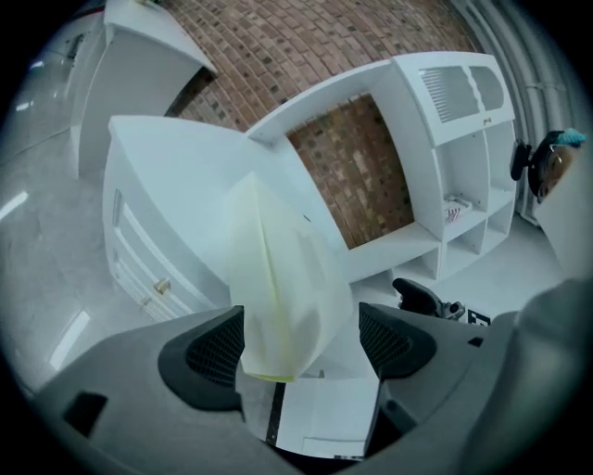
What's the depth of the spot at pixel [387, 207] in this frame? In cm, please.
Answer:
70.9
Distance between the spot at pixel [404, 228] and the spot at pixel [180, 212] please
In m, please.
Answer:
0.879
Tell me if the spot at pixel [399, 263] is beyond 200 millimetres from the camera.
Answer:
Yep.
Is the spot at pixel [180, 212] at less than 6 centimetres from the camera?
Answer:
Nope.
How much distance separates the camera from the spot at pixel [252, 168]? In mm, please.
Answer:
320
